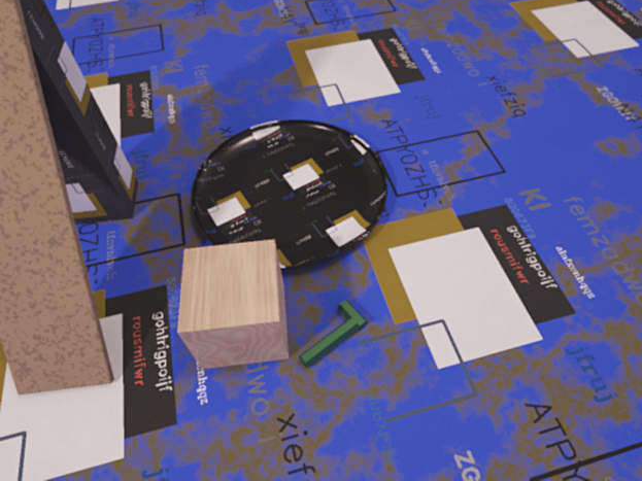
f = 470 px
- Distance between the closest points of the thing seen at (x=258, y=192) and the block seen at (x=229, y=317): 0.6 cm
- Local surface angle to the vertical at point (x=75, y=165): 0 degrees
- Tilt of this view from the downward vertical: 35 degrees
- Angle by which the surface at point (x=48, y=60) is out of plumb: 0 degrees
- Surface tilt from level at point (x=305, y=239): 0 degrees
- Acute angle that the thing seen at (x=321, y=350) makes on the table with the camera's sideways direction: 38 degrees
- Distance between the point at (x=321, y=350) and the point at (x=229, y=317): 5.9 cm
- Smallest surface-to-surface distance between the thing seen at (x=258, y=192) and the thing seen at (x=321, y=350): 2.9 cm
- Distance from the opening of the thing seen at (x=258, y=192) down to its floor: 0.7 cm
